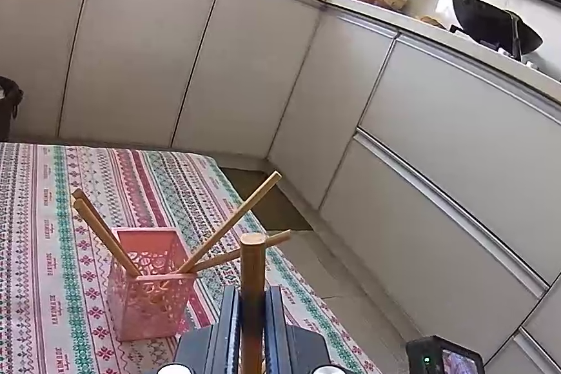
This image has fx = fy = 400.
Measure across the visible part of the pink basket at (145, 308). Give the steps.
True size: about 11.9 cm
Edge pixels: (151, 228), (151, 338)
Size in the image = 338 - 228 = 110 px
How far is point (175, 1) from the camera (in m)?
1.09
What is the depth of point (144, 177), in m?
0.69
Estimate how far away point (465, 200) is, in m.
0.85
